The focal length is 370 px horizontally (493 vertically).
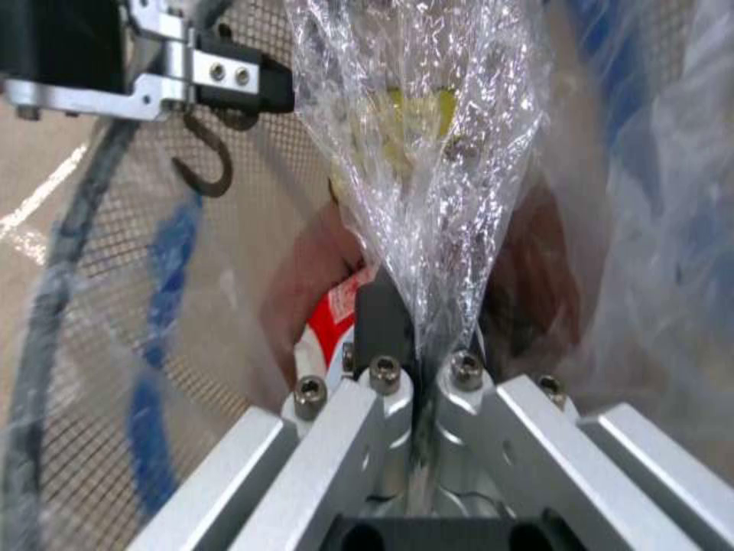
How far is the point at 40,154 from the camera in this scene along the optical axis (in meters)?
0.847

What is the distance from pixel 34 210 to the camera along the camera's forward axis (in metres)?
0.760
